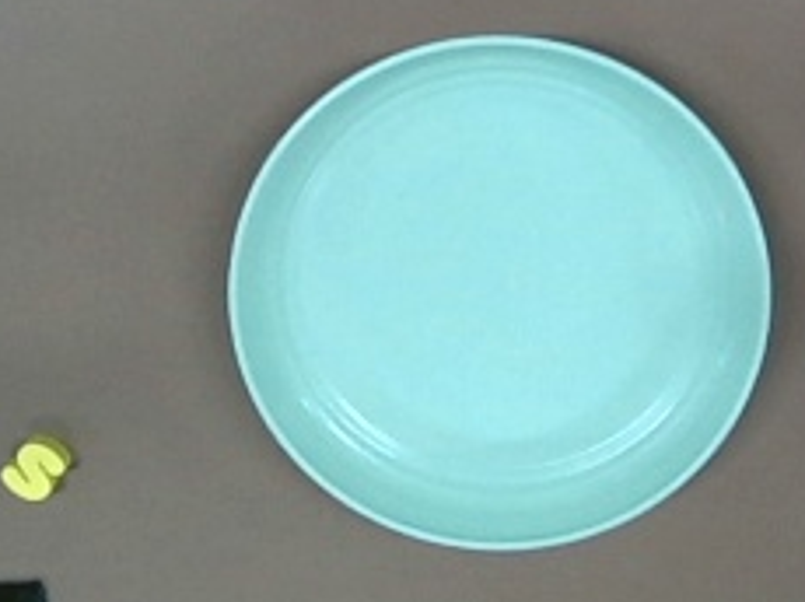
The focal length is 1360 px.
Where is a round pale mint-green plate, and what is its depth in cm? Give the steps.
Position in the image: (498, 253)
Endpoints: (229, 292), (768, 292)
Apparent span = 768 − 229 = 539 px
Physical span ≈ 19.7 cm
Depth = focal length × physical span / apparent span = 1360 × 19.7 / 539 = 49.7 cm
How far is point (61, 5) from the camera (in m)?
0.495
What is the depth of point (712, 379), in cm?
51.2
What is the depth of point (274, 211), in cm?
49.6
